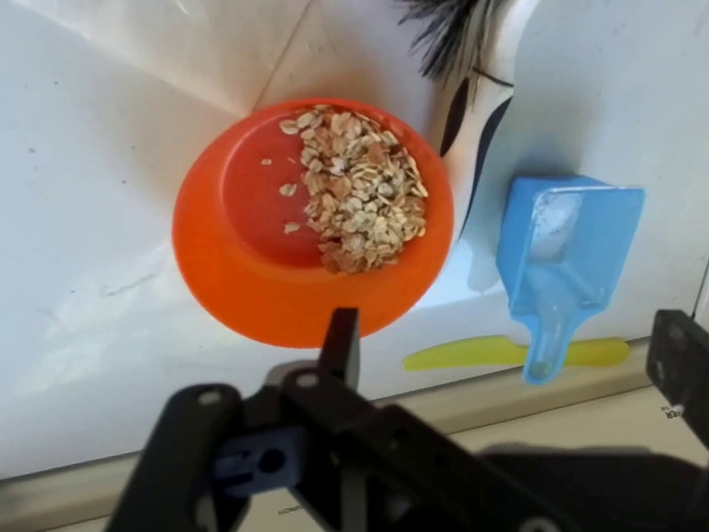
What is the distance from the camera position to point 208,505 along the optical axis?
0.084 m

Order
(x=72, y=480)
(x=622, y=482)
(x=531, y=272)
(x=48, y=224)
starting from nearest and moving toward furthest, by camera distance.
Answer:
(x=622, y=482) → (x=48, y=224) → (x=531, y=272) → (x=72, y=480)

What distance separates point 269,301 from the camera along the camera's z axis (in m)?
0.272

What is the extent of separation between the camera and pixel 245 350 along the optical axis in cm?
31.7

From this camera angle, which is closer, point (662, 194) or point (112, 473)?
point (662, 194)

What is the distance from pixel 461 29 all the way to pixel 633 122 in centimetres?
12.2

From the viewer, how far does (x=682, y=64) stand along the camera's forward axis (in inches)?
10.89

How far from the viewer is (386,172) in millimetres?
247

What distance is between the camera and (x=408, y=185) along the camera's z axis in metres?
0.251

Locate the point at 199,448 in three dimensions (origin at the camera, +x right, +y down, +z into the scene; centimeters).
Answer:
(-2.6, 3.1, 9.5)

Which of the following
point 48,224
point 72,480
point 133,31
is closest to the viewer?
point 133,31

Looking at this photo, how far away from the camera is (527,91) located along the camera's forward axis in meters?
0.269

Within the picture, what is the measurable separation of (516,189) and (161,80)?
0.576ft

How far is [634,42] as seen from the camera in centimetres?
26.6

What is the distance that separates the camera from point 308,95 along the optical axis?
0.249 metres

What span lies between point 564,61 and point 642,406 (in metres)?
0.268

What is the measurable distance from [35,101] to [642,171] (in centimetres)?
30.9

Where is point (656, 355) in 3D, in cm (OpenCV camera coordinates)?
(8.7, 2.6, 14.9)

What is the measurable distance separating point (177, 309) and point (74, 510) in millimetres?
158

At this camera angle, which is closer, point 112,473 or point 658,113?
point 658,113

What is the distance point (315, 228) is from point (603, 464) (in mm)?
203

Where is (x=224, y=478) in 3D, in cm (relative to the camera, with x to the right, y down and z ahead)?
(-2.2, 3.7, 9.5)

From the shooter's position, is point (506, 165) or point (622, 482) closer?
point (622, 482)
